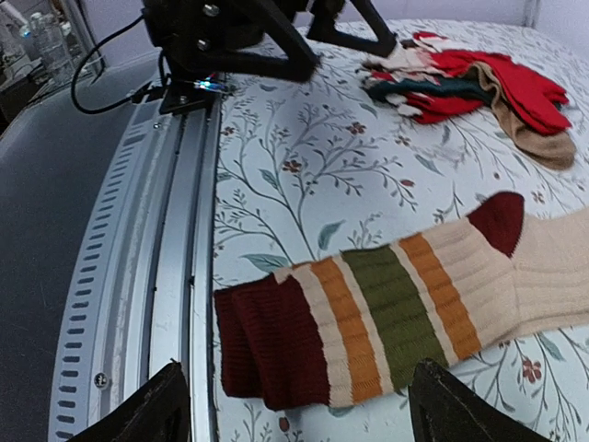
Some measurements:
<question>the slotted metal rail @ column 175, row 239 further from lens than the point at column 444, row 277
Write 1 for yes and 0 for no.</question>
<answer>1</answer>
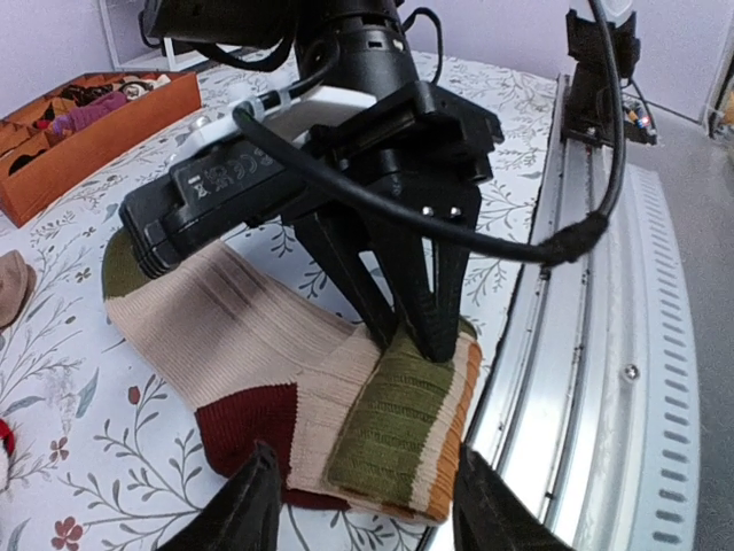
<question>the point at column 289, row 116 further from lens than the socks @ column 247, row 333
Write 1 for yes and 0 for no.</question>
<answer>0</answer>
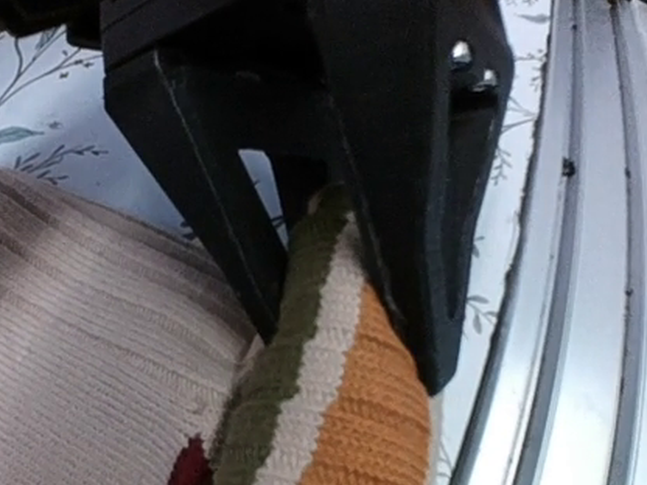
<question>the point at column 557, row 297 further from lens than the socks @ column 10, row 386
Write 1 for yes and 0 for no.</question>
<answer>1</answer>
